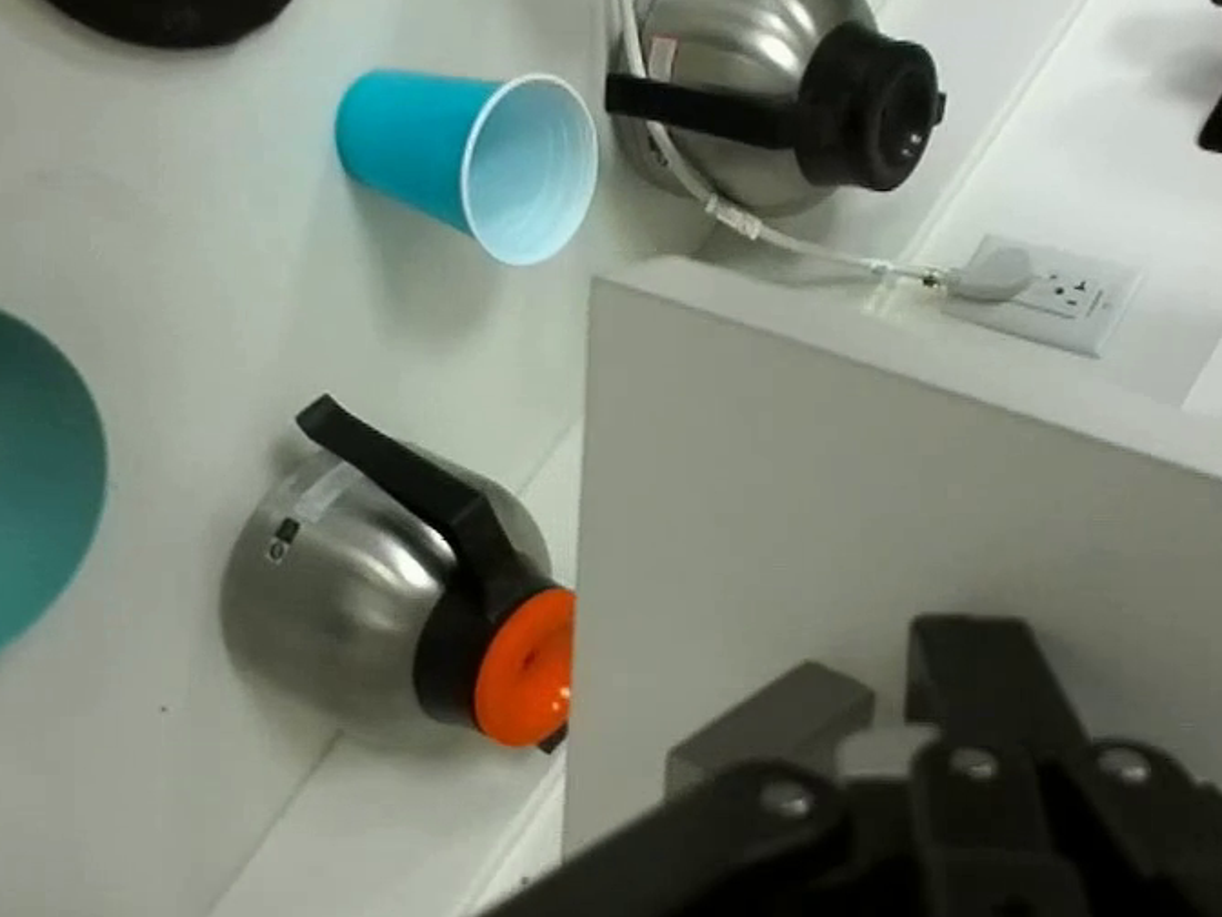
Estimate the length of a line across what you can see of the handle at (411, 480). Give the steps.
True size ≈ 14.6 cm
Edges: (330, 397), (527, 599)
Size in pixels = √((527 − 330)² + (599 − 397)²) = 282 px
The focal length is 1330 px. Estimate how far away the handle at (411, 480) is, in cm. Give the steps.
Depth = focal length × true size / size in pixels = 1330 × 14.6 / 282 = 68.9 cm
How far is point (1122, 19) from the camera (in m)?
1.044
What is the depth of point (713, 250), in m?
0.990
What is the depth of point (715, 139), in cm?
83.3
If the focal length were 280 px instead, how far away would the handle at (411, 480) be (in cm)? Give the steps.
Depth = focal length × true size / size in pixels = 280 × 14.6 / 282 = 14.5 cm
